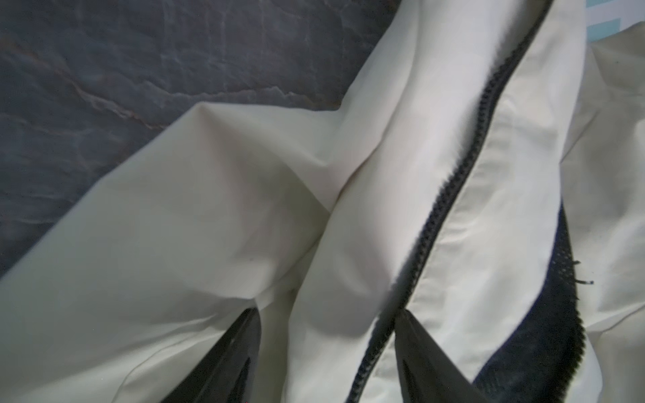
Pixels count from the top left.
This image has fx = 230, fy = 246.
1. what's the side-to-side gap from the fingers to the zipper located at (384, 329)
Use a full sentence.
The left-right offset of the zipper located at (384, 329) with respect to the end effector is 26 millimeters to the right.
